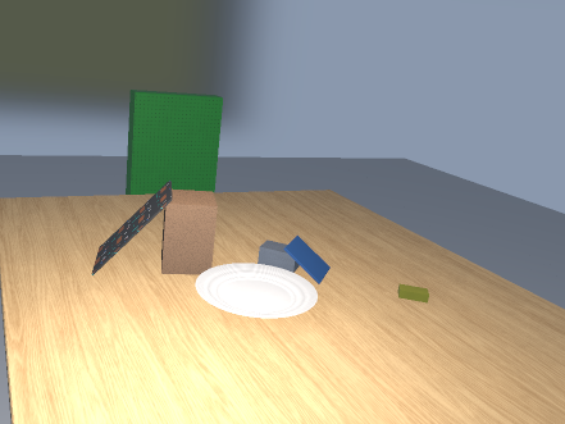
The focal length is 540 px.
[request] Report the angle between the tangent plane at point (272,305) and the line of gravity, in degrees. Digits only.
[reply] 87
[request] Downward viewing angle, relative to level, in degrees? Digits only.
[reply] 17
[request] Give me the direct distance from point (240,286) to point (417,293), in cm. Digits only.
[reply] 38.6
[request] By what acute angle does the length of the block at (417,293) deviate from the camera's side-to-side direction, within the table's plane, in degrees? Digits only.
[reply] 9
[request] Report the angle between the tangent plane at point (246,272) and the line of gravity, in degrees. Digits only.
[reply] 72
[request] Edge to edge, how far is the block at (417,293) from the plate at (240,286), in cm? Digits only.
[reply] 19.6
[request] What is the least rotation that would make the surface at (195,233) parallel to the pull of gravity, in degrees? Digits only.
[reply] 0
